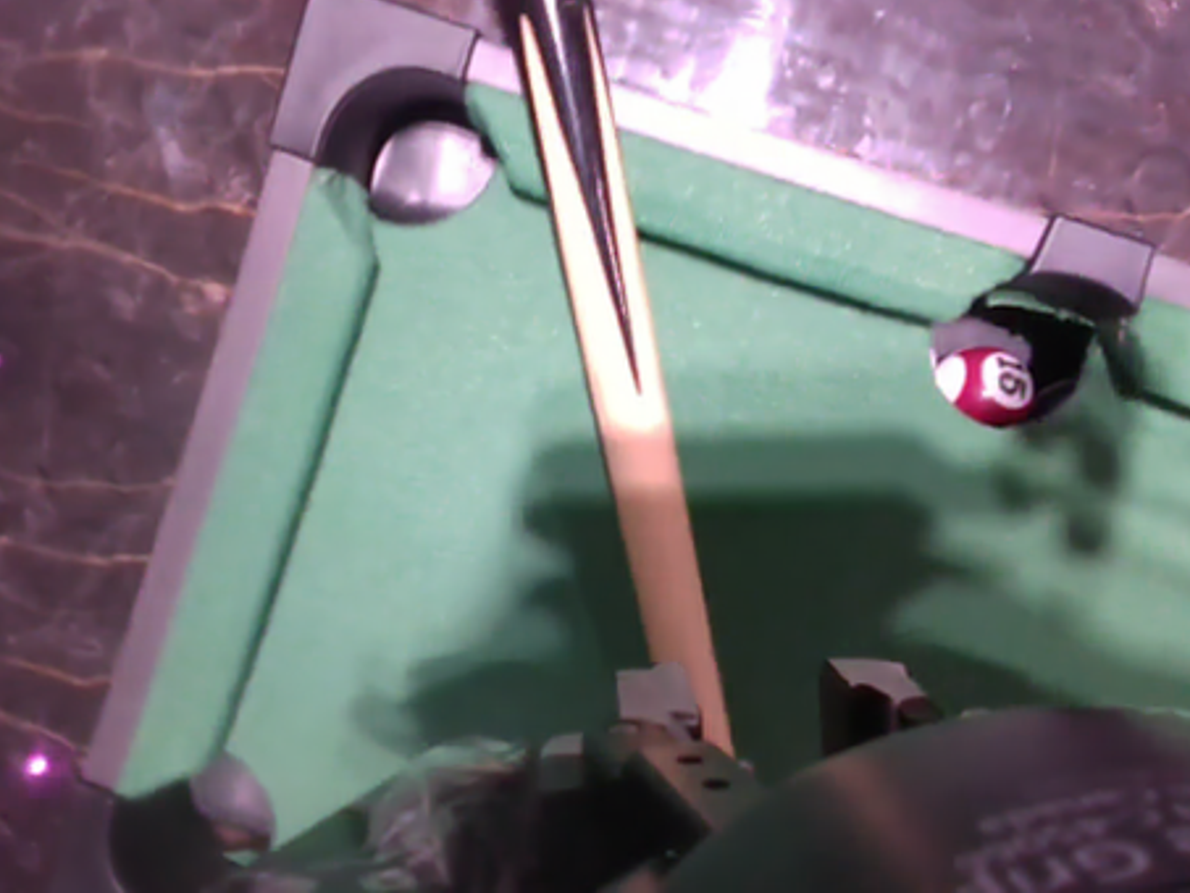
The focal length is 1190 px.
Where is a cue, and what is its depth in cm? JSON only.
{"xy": [629, 397], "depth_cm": 26.0}
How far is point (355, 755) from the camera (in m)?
0.300
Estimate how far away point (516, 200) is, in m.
0.281
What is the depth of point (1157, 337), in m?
0.257
